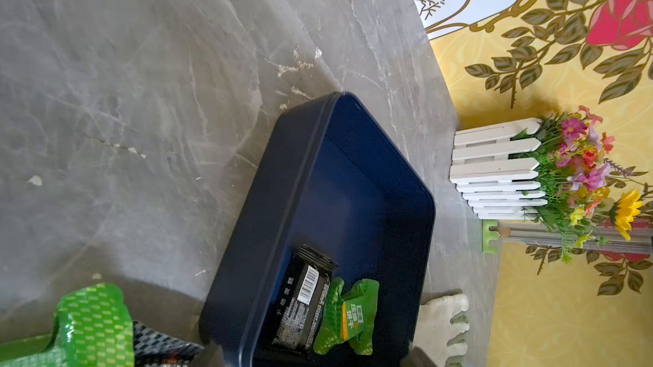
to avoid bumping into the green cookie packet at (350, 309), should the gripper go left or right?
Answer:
Left
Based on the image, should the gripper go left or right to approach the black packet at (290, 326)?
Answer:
Left
